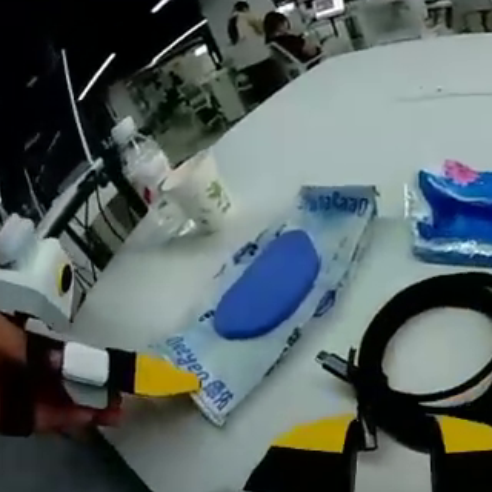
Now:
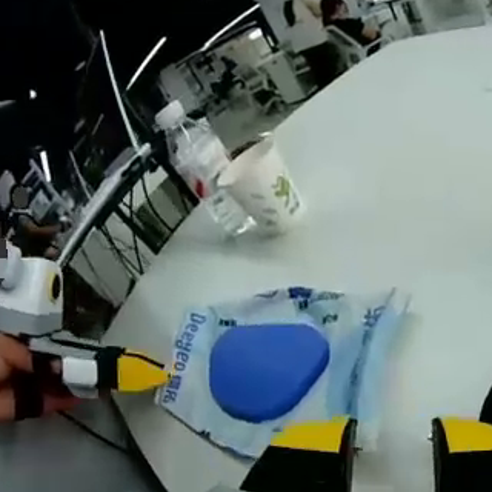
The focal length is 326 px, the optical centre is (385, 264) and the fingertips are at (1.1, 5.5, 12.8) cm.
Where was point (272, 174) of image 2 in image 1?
[208, 179]
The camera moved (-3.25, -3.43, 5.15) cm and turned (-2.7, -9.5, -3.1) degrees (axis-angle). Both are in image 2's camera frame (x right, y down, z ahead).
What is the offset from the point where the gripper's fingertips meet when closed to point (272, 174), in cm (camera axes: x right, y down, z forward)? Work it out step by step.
In image 1: (208, 179)
Lens distortion: too large to triangulate
Estimated depth ≈ 28.4 cm
Right of the camera ≈ -10.5 cm
Down from the camera ≈ -8.5 cm
Offset = (right, down, depth) - fingertips = (-10.5, -8.5, 28.4) - (1.1, 5.5, 12.8) = (-11.6, -14.0, 15.6) cm
Between the fingers? no
